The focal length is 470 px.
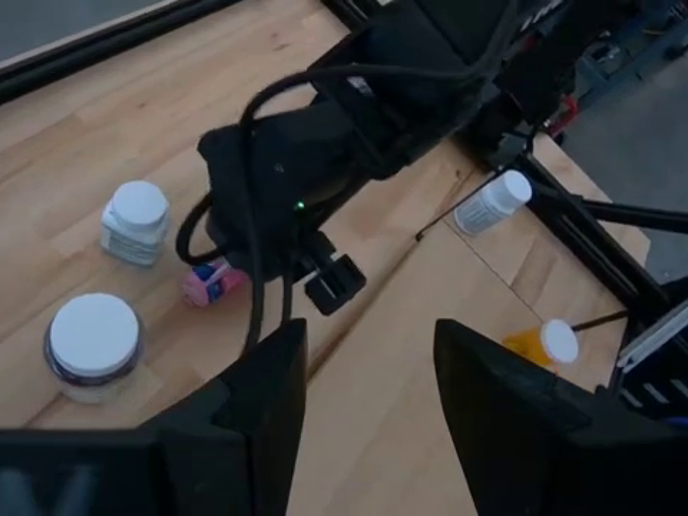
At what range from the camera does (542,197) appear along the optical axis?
716 mm

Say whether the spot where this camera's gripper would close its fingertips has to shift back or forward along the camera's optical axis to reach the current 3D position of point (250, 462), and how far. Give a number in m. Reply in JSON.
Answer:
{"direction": "back", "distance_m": 0.052}

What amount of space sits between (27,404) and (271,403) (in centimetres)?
37.5

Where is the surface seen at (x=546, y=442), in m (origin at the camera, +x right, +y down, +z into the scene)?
(0.027, 0.025, 0.062)

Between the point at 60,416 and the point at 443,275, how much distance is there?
392 millimetres

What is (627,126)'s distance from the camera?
2.94 m

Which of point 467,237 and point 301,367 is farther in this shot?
point 467,237

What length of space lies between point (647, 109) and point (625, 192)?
0.95m

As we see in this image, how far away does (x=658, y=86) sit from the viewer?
339.4 cm

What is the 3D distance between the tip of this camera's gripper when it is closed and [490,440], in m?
0.04

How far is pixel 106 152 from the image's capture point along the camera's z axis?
0.46 metres

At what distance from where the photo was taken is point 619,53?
8.061 ft

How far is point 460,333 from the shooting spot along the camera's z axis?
95mm

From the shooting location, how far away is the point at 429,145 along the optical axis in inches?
11.07

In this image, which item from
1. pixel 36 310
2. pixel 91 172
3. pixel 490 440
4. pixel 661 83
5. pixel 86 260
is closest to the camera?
pixel 490 440

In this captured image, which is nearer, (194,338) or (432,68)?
(432,68)

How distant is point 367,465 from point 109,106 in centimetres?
43.6

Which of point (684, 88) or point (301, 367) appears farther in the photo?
point (684, 88)

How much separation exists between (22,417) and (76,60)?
0.35 m

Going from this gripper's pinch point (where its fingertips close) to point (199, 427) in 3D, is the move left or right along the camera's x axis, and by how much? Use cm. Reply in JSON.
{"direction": "left", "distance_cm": 2.5}

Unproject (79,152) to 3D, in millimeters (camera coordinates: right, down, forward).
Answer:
(-257, -102, 443)

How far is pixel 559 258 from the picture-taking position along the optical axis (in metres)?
0.71

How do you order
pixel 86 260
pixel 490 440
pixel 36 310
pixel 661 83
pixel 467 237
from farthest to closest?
pixel 661 83 > pixel 467 237 > pixel 86 260 > pixel 36 310 > pixel 490 440

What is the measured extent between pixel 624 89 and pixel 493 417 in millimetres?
3744

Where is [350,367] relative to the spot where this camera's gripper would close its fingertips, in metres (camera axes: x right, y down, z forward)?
(-0.002, 0.082, 0.325)

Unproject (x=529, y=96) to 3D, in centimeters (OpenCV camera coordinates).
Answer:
(23.9, -20.8, 60.5)

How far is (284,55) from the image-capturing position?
2.031 feet
